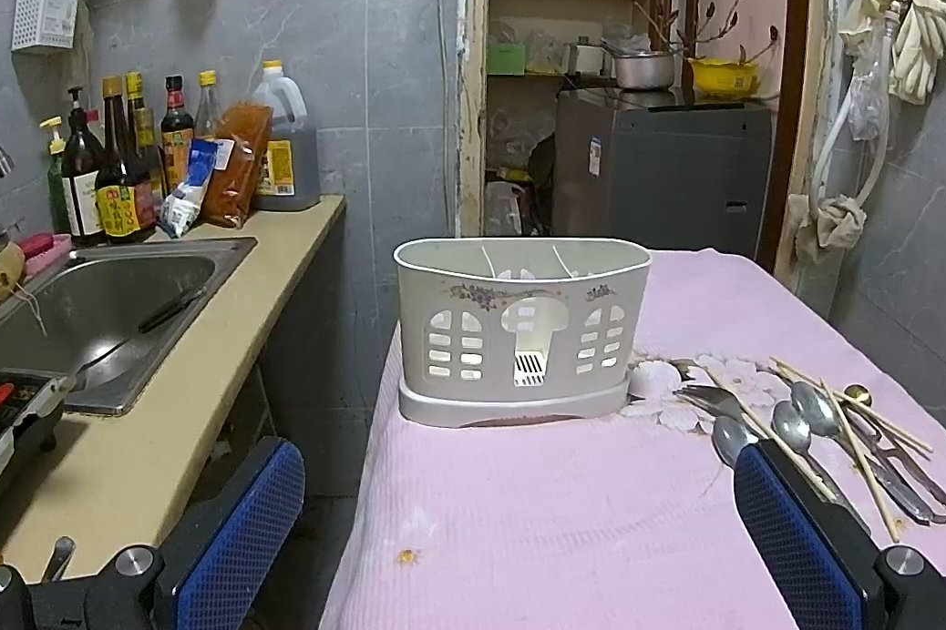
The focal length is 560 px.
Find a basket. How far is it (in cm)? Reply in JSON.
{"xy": [516, 330], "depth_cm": 38.8}
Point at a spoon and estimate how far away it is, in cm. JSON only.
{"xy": [789, 424], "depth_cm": 39.7}
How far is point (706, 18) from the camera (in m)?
1.811
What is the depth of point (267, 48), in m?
0.843
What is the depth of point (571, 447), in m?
0.403
